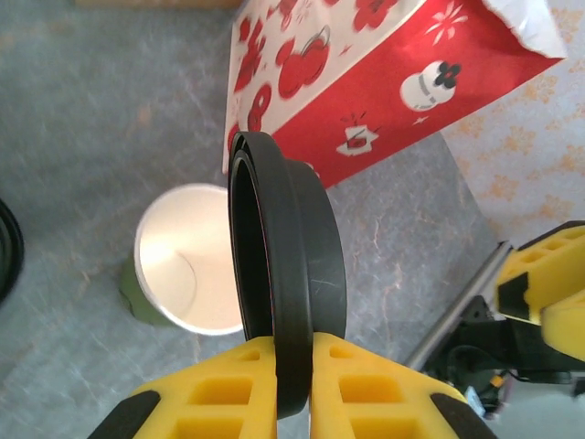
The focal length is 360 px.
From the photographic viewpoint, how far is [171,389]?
0.065m

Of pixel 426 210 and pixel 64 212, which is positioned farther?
pixel 426 210

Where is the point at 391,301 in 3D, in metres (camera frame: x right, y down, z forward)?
(0.132, 0.103, 0.456)

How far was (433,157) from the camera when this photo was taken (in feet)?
2.115

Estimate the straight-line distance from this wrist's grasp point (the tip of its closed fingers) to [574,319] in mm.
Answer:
109

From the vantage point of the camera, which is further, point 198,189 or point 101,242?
point 101,242

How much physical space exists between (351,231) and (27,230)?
33.1cm

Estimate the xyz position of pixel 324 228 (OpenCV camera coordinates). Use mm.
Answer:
(10, 2, 97)

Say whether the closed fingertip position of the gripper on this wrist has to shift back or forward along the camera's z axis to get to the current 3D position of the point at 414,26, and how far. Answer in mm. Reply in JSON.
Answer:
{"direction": "forward", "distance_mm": 112}

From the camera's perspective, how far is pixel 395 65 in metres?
0.228

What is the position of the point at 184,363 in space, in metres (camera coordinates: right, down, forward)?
(-0.083, 0.114, 0.284)

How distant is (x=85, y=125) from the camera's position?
297mm

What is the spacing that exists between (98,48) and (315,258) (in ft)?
1.106

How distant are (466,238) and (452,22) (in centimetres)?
49.3

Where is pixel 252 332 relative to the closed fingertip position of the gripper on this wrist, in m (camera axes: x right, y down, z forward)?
(-0.016, 0.011, 0.054)

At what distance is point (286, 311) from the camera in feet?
0.251

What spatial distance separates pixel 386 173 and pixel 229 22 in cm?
29.5

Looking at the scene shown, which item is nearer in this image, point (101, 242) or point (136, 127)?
point (101, 242)

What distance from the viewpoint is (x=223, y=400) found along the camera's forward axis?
71mm

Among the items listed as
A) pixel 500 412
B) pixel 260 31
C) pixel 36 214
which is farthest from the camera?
pixel 500 412

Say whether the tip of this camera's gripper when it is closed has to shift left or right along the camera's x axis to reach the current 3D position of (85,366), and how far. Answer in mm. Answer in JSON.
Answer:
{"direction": "left", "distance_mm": 141}

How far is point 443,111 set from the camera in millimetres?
265

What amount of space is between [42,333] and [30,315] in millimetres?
14

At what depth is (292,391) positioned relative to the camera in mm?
81

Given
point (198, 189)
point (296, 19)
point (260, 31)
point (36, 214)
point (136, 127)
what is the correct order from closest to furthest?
1. point (198, 189)
2. point (36, 214)
3. point (296, 19)
4. point (136, 127)
5. point (260, 31)

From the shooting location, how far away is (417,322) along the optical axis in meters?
0.473

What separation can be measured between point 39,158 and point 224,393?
27.5cm
